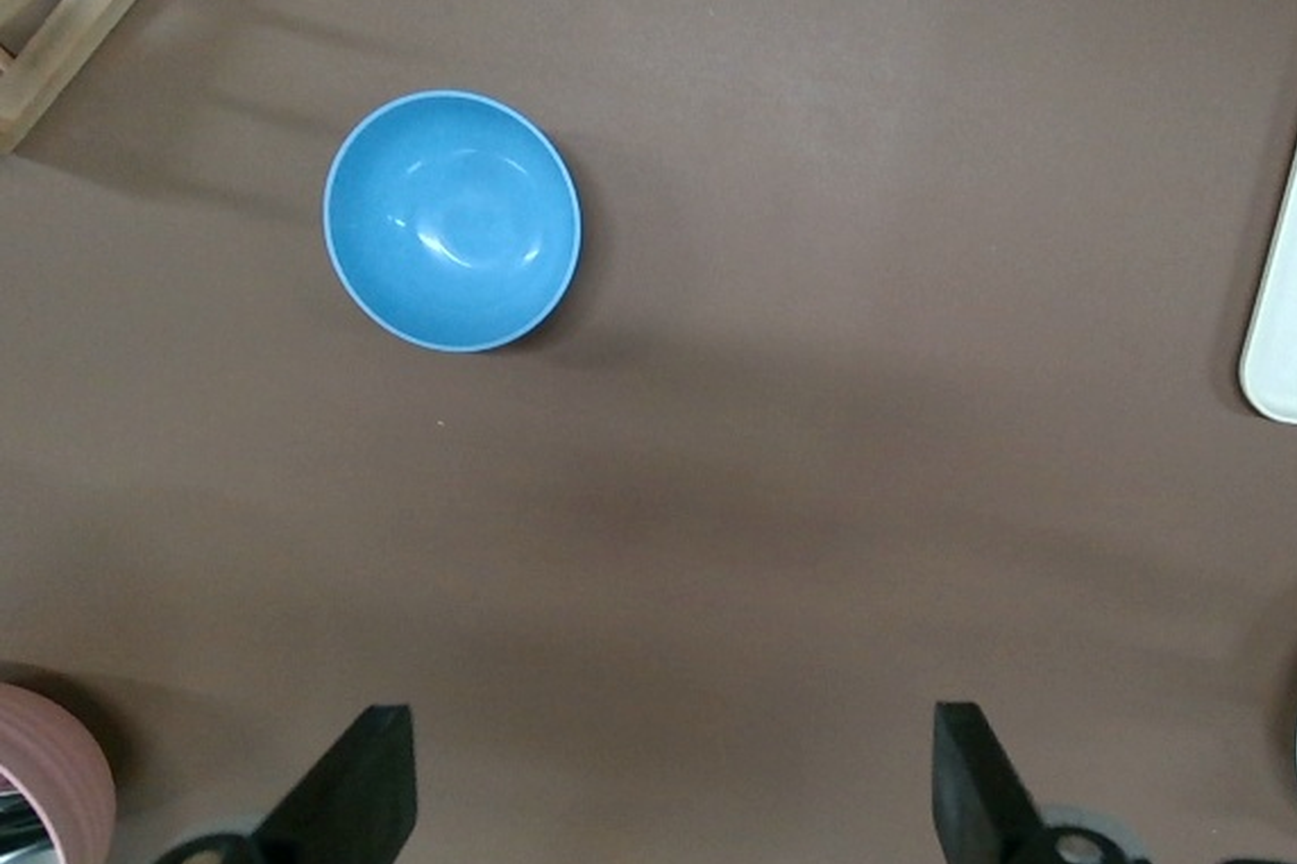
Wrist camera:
Suppose the photo fades out column by column, beginning on the right. Is the blue bowl at (450, 207) gone before the middle of the picture? No.
If the wrist turned the camera away from the blue bowl at (450, 207), would it be turning right or left? Right.
